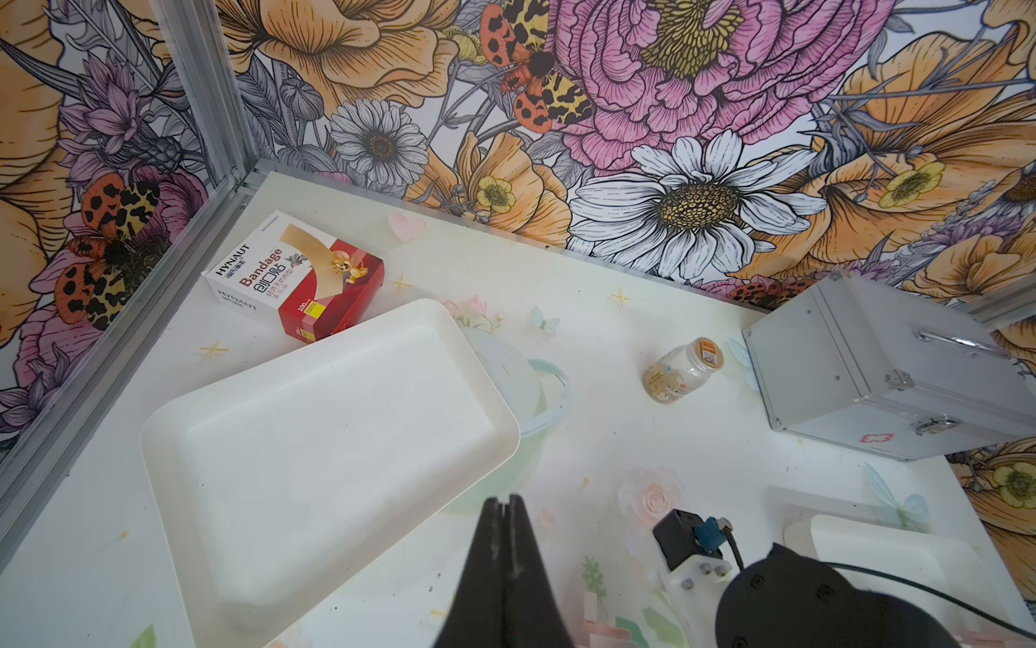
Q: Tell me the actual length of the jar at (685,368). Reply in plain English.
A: 0.102 m or so.
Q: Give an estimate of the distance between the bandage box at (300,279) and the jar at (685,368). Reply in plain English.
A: I'd say 0.440 m.
